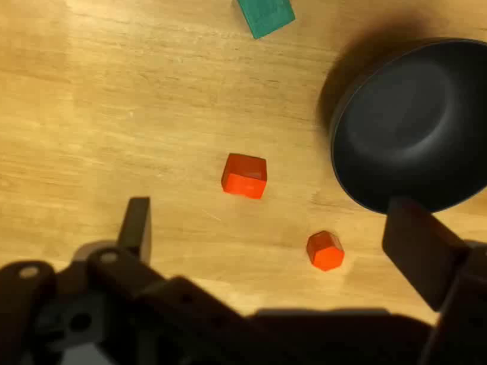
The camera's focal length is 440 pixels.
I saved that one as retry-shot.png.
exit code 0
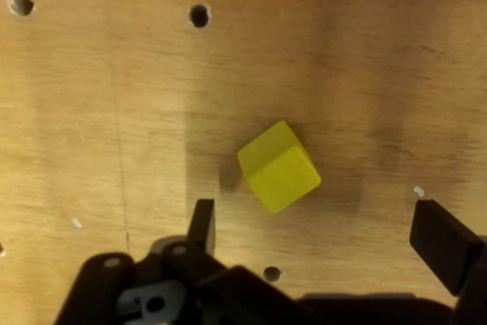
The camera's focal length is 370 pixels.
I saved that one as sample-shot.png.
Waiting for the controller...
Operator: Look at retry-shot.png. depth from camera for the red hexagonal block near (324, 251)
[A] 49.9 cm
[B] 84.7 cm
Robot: [A] 49.9 cm
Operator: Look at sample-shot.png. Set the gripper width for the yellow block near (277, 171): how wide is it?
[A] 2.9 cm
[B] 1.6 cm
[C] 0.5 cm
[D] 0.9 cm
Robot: [A] 2.9 cm
